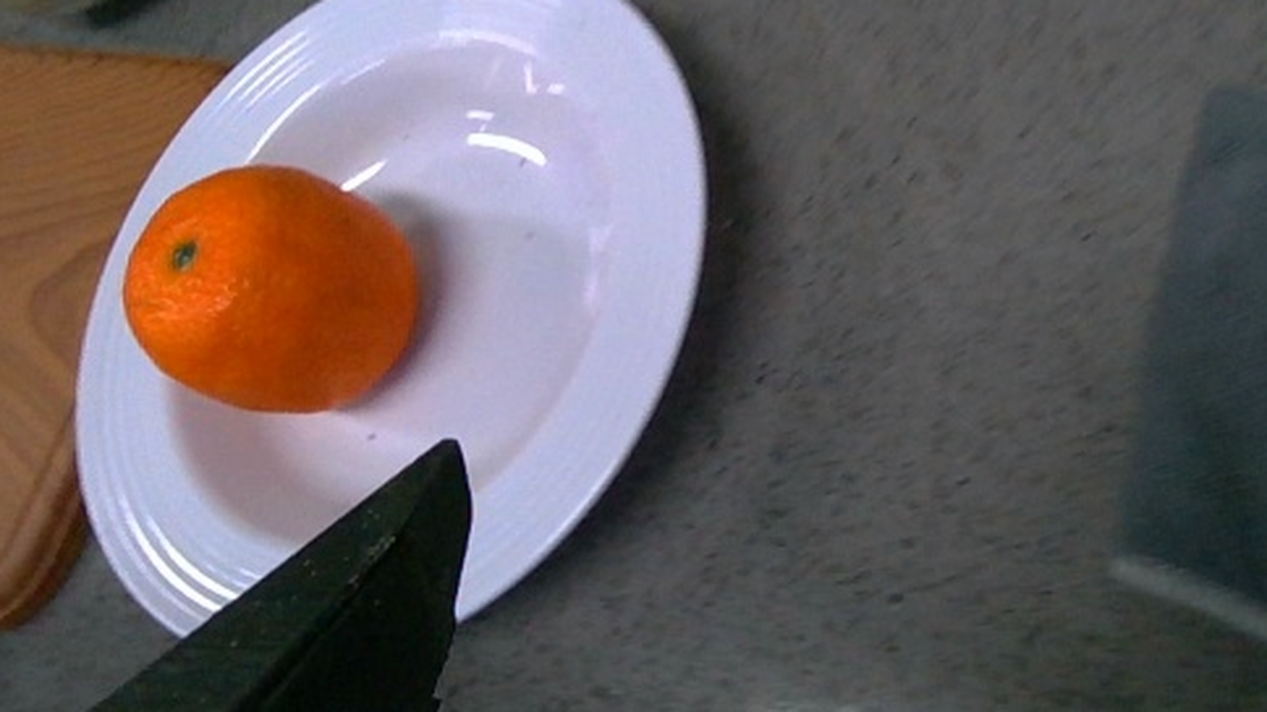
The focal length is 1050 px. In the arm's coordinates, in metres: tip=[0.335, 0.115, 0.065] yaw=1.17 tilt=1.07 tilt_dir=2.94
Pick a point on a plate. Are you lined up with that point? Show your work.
Plate: at (488, 92)
Where the gripper would land if lowered straight down: (1060, 672)
Error right in the picture ~ -0.168 m
Error up in the picture ~ 0.184 m
Picture right, in the arm's axes = (cos(yaw), sin(yaw)) = (cos(1.17), sin(1.17)) = (0.390, 0.921)
Picture up, in the arm's axes = (-sin(yaw), cos(yaw)) = (-0.921, 0.390)
Move = error right * picture right + error up * picture up = -0.168 * (0.390, 0.921) + 0.184 * (-0.921, 0.390) = (-0.235, -0.083) m
New position = tip + move = (0.335, 0.115) + (-0.235, -0.083) = (0.100, 0.032) m
Distance to move = sqrt((-0.235)**2 + (-0.083)**2) = 0.249 m
Lined up (within 0.02 m)? 0.249 >= 0.02, so no
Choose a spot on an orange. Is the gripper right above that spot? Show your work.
Orange: at (273, 289)
Where the gripper would land if lowered straight down: (1060, 672)
Error right in the picture ~ -0.190 m
Error up in the picture ~ 0.092 m
Picture right, in the arm's axes = (cos(yaw), sin(yaw)) = (cos(1.17), sin(1.17)) = (0.390, 0.921)
Picture up, in the arm's axes = (-sin(yaw), cos(yaw)) = (-0.921, 0.390)
Move = error right * picture right + error up * picture up = -0.190 * (0.390, 0.921) + 0.092 * (-0.921, 0.390) = (-0.159, -0.139) m
New position = tip + move = (0.335, 0.115) + (-0.159, -0.139) = (0.176, -0.024) m
Distance to move = sqrt((-0.159)**2 + (-0.139)**2) = 0.211 m
Lined up (within 0.02 m)? 0.211 >= 0.02, so no
